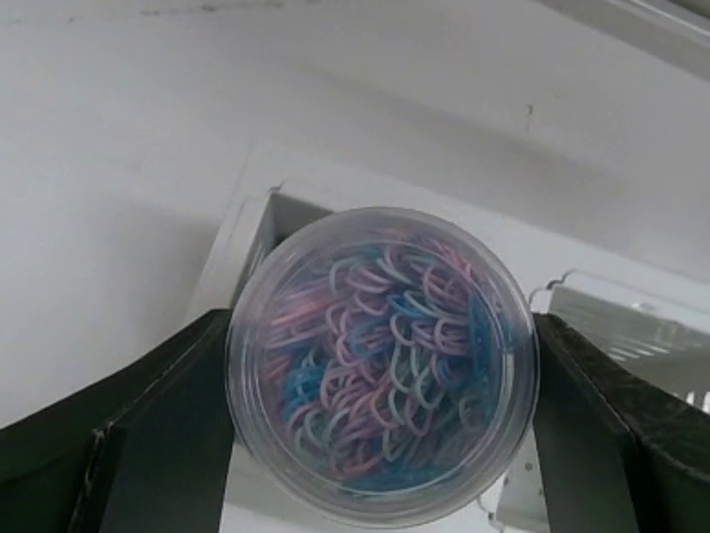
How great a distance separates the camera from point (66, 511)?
0.252 feet

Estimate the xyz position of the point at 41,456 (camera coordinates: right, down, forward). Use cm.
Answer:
(-3.3, 2.0, 7.9)

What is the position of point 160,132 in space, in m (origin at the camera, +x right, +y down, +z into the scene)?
(-0.096, -0.066, 0.361)

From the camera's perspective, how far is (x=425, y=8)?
383 mm

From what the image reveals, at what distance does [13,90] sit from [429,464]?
317mm

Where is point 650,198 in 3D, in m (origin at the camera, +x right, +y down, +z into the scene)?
(0.157, -0.036, 0.368)

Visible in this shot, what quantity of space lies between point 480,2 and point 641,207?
14.2cm

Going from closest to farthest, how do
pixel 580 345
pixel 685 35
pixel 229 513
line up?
pixel 580 345 → pixel 229 513 → pixel 685 35

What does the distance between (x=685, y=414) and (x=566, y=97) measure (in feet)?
1.042

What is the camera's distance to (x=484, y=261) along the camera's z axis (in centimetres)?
13.4

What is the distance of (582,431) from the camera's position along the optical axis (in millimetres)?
101

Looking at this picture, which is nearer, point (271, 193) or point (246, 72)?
point (271, 193)

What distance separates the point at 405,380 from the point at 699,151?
31.1 centimetres

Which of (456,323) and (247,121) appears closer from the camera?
(456,323)

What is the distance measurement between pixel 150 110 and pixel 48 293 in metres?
0.101

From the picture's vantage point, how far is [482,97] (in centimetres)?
37.4

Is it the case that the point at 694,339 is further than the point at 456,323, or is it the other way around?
the point at 694,339

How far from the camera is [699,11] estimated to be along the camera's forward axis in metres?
0.415

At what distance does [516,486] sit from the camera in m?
0.213

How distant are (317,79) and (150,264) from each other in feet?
0.410

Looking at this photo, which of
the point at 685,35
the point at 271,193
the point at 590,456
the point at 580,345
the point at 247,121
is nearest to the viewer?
the point at 590,456

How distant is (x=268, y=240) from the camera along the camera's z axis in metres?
0.233

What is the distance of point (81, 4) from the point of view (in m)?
0.372
